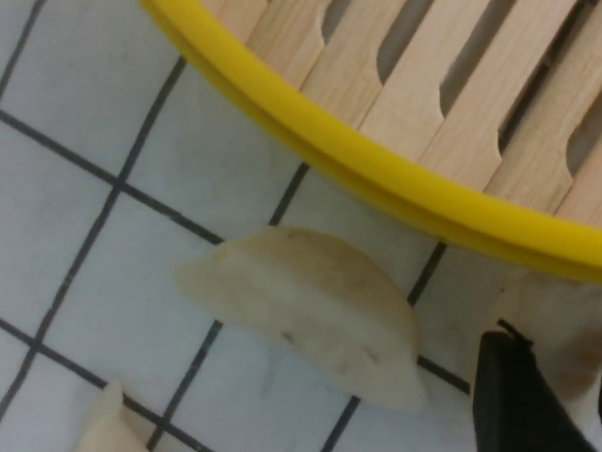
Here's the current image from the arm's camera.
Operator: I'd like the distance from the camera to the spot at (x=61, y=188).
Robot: 152 millimetres
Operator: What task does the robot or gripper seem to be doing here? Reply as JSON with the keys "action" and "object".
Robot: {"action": "picking up", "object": "dumpling"}
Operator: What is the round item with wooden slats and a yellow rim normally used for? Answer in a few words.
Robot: Steaming food
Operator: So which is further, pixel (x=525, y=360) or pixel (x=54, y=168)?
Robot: Pixel (x=54, y=168)
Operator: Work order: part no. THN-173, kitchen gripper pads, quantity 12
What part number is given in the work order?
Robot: It's THN-173
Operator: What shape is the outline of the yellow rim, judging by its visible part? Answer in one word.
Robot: Round
